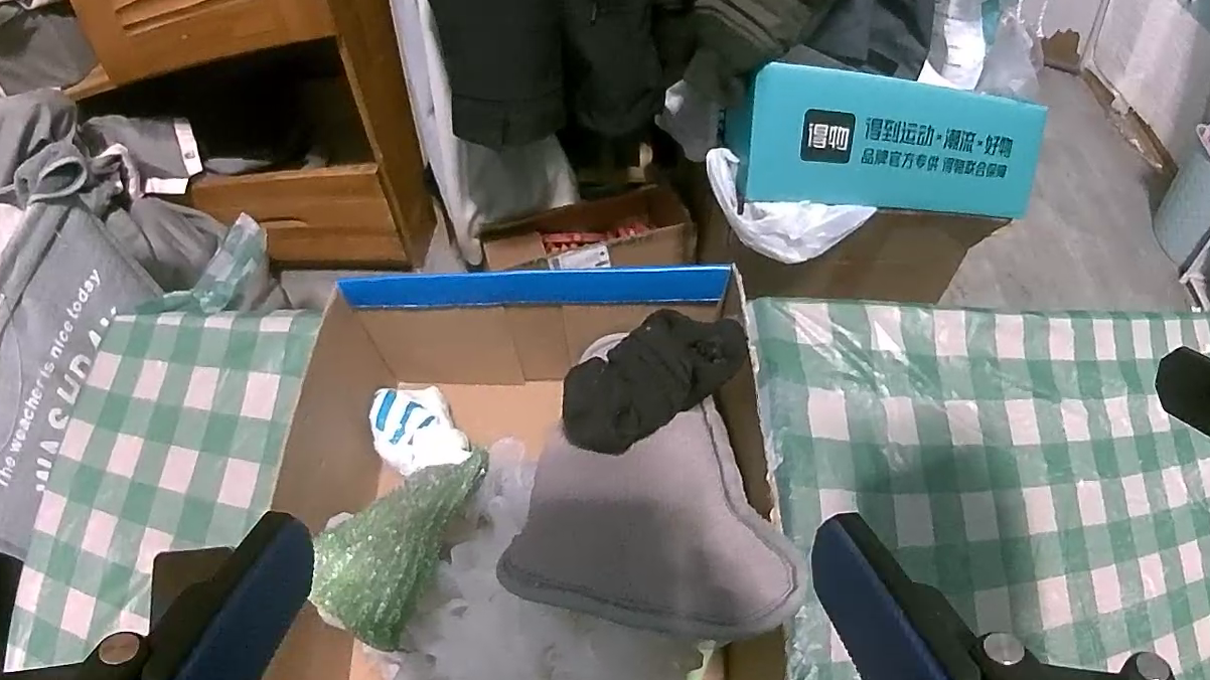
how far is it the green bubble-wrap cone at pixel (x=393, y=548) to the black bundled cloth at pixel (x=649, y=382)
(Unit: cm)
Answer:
14
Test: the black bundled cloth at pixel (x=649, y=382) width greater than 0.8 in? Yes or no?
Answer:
Yes
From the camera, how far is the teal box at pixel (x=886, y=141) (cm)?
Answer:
51
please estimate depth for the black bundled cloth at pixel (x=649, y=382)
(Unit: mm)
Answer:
247
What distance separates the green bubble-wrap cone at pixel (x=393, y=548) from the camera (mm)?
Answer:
259
